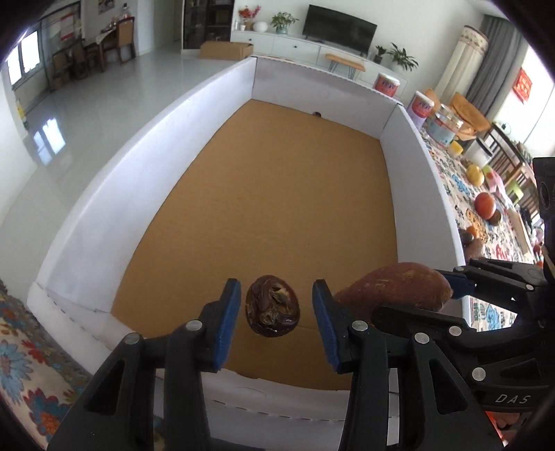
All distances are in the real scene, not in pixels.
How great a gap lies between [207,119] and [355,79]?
278.7cm

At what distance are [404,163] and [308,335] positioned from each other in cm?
27.3

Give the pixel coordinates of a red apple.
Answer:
(485, 205)

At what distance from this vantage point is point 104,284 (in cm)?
14.2

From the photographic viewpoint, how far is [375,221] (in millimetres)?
265

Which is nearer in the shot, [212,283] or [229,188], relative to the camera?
[212,283]

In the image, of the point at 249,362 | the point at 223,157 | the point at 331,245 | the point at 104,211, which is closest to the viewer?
the point at 104,211

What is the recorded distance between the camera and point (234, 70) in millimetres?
259

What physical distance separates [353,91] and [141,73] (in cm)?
291.6

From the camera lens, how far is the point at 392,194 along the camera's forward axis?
0.298m

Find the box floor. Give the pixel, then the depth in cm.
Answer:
(278,191), 26.3 cm

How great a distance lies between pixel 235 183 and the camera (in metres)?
0.259

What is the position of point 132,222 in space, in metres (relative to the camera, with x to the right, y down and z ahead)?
(-0.137, -0.007, 0.174)

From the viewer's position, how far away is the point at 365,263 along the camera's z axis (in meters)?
0.229

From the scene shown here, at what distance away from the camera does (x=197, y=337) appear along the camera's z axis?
6.8cm

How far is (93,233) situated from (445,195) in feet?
1.093

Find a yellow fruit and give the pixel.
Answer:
[475, 174]

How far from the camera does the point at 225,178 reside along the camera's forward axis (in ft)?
0.856

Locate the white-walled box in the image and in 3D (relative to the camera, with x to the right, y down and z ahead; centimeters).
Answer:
(104, 208), at (-13.2, -1.6, 12.7)

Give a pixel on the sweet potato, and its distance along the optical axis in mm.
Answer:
(392, 295), 96 mm

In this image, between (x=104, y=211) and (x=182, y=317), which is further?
(x=182, y=317)

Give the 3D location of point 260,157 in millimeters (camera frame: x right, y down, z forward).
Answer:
(-20, -102, 291)
